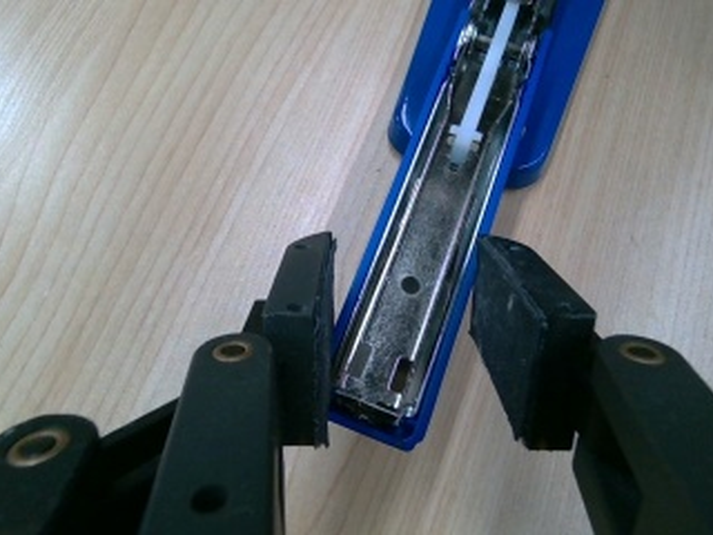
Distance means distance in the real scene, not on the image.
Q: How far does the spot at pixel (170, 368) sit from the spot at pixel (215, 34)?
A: About 11.9 cm.
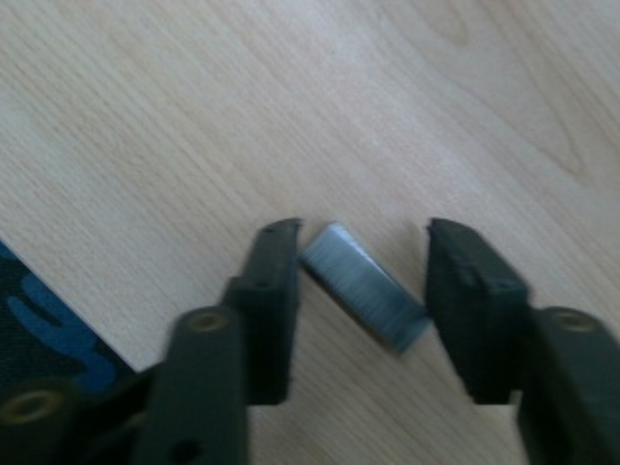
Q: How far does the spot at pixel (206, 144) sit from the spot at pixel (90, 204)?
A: About 3.4 cm.
